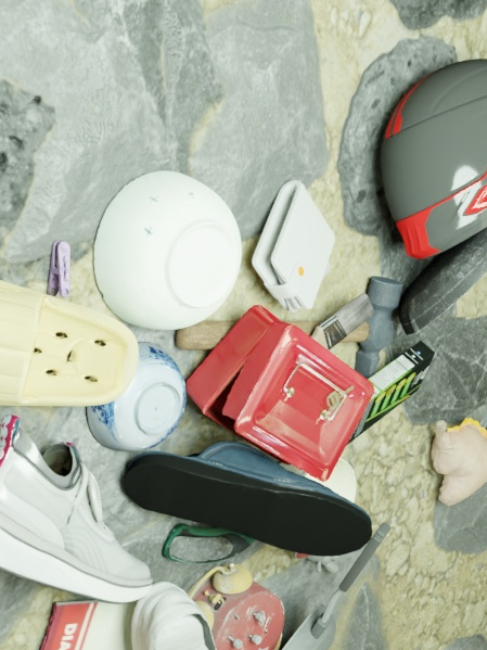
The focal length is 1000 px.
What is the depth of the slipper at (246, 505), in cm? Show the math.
Opposite edges: (125, 464), (371, 536)
True span across the line of sight ≈ 27.0 cm
Apparent span = sqrt((371 - 125)^2 + (536 - 464)^2) = 256 px
Depth = focal length * true span / apparent span = 1000 * 27.0 / 256 = 105.5 cm
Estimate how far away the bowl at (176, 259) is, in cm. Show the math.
Opposite edges: (165, 170), (165, 330)
True span across the line of sight ≈ 15.2 cm
Apparent span = 330 - 170 = 160 px
Depth = focal length * true span / apparent span = 1000 * 15.2 / 160 = 95.0 cm
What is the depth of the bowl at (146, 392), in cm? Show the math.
Opposite edges: (174, 361), (104, 447)
True span across the line of sight ≈ 11.0 cm
Apparent span = sqrt((174 - 104)^2 + (447 - 361)^2) = 111 px
Depth = focal length * true span / apparent span = 1000 * 11.0 / 111 = 99.1 cm
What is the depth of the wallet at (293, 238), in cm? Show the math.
Opposite edges: (308, 190), (266, 290)
True span across the line of sight ≈ 11.6 cm
Apparent span = sqrt((308 - 266)^2 + (290 - 190)^2) = 108 px
Depth = focal length * true span / apparent span = 1000 * 11.6 / 108 = 107.4 cm
